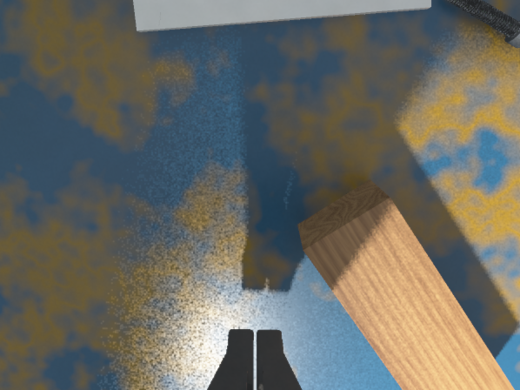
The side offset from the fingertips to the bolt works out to 70 mm right.
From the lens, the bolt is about 117 mm away.
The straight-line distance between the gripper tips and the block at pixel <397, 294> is 52 mm.
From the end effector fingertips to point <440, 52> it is 118 mm.
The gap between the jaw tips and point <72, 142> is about 100 mm.
